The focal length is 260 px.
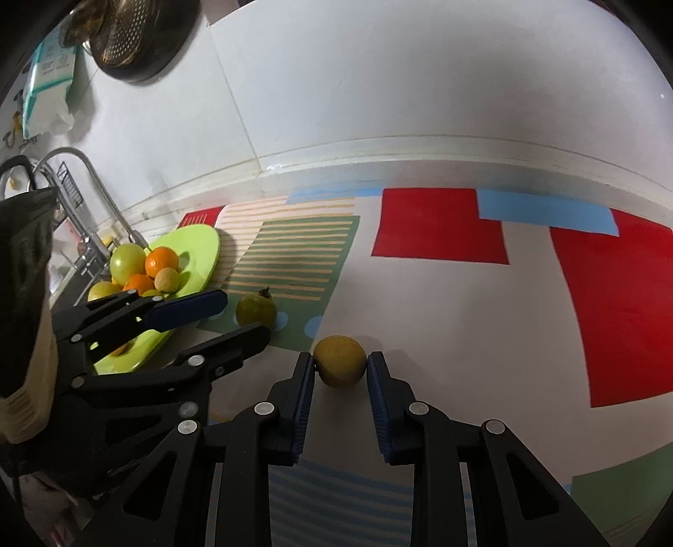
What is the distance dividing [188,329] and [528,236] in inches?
11.26

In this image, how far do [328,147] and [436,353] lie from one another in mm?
216

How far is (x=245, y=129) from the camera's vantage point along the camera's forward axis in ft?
0.78

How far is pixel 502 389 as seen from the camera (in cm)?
10.5

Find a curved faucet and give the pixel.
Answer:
(97, 185)

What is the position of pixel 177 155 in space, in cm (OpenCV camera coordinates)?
(-23.3, -19.1, 28.0)

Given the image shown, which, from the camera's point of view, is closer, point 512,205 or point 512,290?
point 512,290

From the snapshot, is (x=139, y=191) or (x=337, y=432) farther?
(x=139, y=191)

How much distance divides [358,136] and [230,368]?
0.22m

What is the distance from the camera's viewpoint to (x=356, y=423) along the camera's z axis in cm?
11.5

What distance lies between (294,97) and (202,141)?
143 mm

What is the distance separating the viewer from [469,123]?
0.17 m

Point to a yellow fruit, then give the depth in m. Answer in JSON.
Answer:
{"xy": [340, 360], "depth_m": 0.110}

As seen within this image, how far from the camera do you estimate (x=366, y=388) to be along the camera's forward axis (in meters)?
0.13

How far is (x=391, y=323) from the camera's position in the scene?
0.15 m

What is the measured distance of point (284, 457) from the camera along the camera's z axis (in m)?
0.06

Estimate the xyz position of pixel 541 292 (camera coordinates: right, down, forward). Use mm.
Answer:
(133, 2, 134)

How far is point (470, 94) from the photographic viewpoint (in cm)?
15.3

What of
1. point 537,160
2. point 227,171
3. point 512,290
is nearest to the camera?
point 512,290
